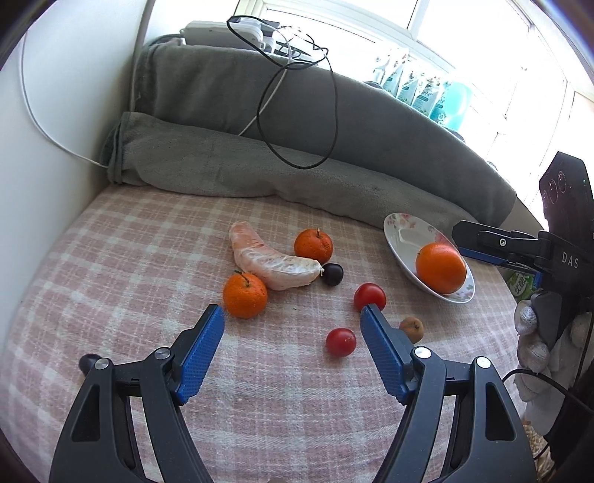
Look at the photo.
Is the peeled pomelo segment @ (271, 262) farther from the camera than the surface at (451, 87)?
Options: No | Yes
-> No
Quick one: how much further out is the plate @ (399, 232) than the orange @ (441, 268)?
Options: 4.2 cm | 9.4 cm | 6.3 cm
-> 9.4 cm
Would you say the dark plum @ (331, 274) sits under 10 cm away from the camera?
Options: Yes | No
-> No
Tell me how far into the scene the brown longan @ (412, 329) sits, measured from the camera.
Options: 19.2 cm | 30.2 cm | 47.5 cm
-> 19.2 cm
The surface at (176, 351) and the surface at (138, 276): which of them is farther from the lens?
Options: the surface at (138, 276) | the surface at (176, 351)
-> the surface at (138, 276)
how much behind the surface at (390, 398) is the surface at (355, 91)
Options: 2.0 cm | 3.5 cm | 6.0 cm | 10.4 cm
-> 10.4 cm
What's the distance from my viewpoint to the surface at (418, 172)?
Options: 33.9 cm | 71.8 cm
-> 33.9 cm
